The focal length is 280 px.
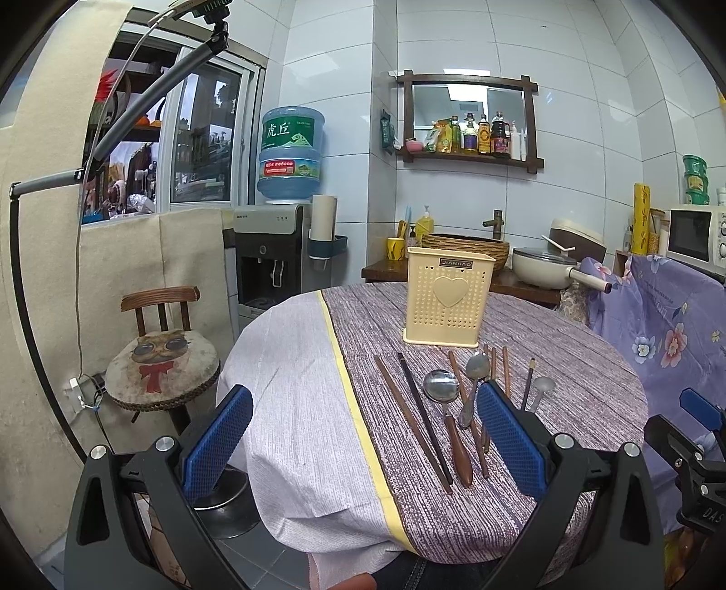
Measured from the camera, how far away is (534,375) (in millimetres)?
353

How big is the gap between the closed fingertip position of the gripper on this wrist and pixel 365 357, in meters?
0.281

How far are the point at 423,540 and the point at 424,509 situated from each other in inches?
1.12

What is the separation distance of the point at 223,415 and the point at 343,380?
0.272m

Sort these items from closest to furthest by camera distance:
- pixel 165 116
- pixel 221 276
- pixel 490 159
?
pixel 165 116
pixel 221 276
pixel 490 159

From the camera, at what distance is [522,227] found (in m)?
1.200

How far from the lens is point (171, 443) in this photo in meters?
0.061

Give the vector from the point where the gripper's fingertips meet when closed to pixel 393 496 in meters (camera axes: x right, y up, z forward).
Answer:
(0.024, -0.117, 0.052)

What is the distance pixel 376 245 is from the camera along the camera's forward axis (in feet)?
4.010

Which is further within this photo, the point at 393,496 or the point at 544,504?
the point at 393,496

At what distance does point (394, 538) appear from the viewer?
15.2 cm

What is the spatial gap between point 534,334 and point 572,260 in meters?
0.586

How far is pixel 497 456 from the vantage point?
0.216 m

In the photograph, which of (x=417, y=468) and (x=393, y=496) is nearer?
(x=393, y=496)

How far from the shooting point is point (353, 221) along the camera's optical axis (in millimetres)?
1116

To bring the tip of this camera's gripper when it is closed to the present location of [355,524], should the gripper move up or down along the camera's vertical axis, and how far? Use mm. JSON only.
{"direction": "down", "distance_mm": 135}

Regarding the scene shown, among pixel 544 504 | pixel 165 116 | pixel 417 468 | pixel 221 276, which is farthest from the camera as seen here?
pixel 221 276

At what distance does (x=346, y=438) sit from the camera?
0.249 meters

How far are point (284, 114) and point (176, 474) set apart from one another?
1.112 meters

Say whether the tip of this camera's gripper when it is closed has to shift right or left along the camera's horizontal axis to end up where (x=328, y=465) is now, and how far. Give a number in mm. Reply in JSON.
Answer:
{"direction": "left", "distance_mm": 30}

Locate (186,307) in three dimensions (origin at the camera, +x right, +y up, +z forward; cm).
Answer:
(-51.9, -0.8, 69.8)

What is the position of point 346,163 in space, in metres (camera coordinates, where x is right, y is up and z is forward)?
(-0.072, 0.589, 1.052)

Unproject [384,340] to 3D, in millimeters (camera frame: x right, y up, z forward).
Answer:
(34, -60, 465)

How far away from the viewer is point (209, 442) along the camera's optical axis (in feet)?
0.227

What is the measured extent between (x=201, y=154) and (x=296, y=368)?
40.07 inches

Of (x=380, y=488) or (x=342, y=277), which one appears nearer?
(x=380, y=488)

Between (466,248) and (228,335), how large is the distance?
1015mm
